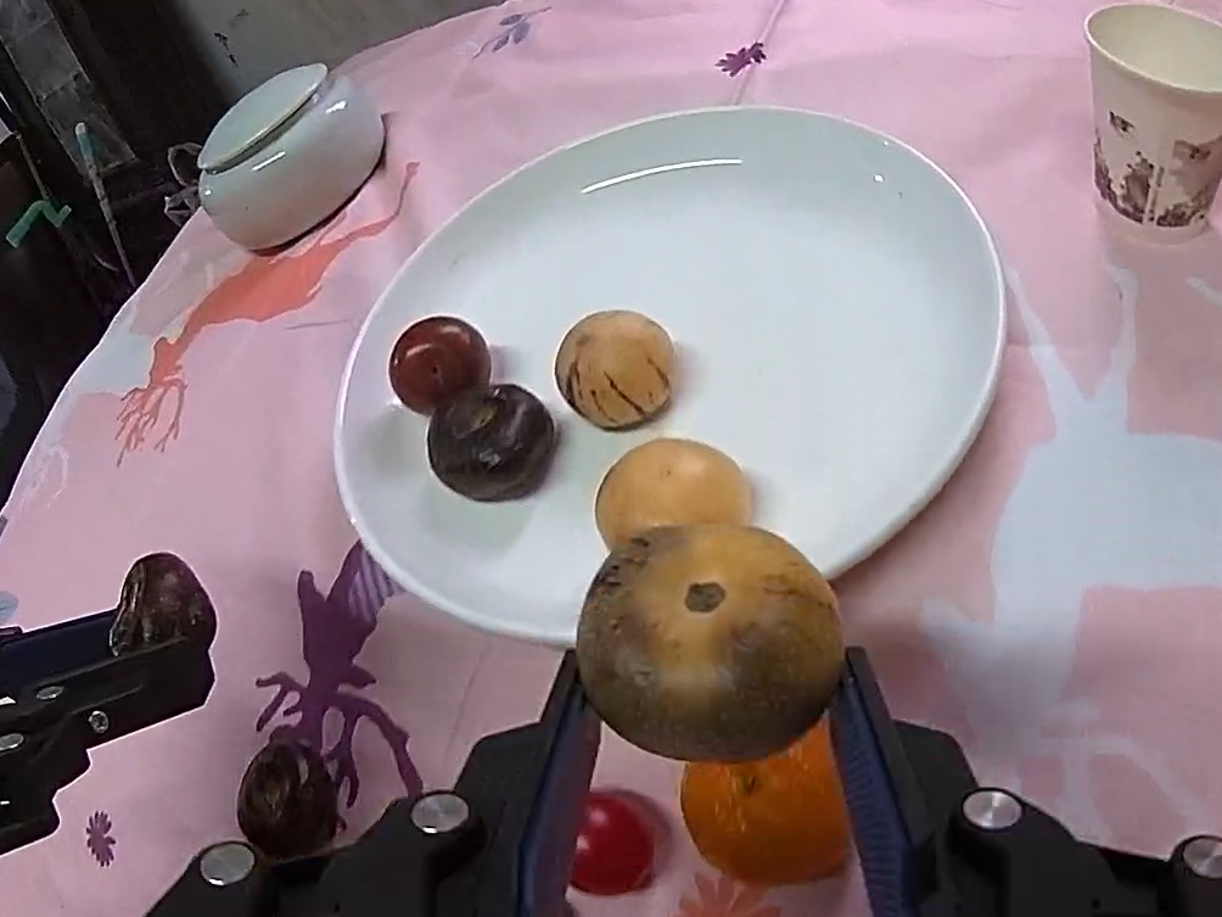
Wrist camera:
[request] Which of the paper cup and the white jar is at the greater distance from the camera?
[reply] The white jar.
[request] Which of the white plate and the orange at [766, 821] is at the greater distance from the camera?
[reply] The white plate.
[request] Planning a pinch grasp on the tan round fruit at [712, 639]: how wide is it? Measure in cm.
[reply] Roughly 4.0 centimeters.
